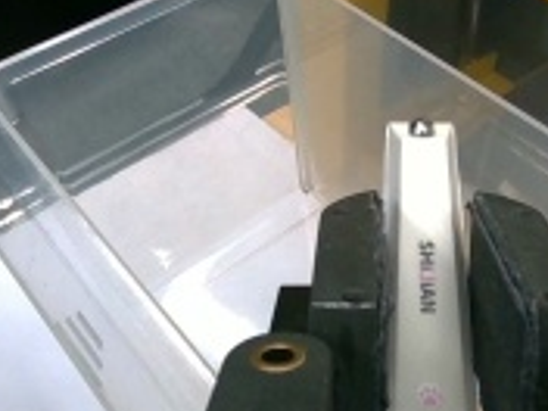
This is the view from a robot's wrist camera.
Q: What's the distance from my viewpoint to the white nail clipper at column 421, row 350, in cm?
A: ~8.3cm
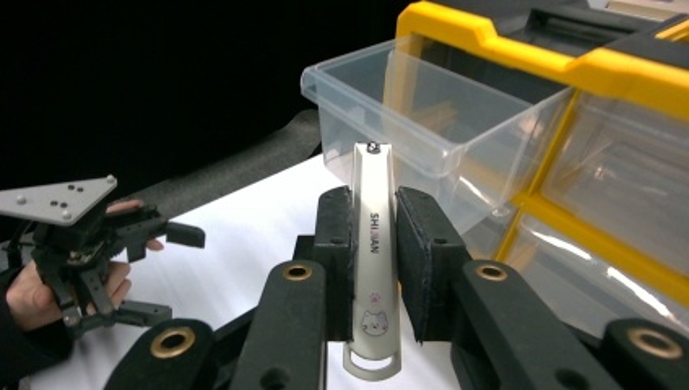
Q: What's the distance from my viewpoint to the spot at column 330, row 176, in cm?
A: ~61.0cm
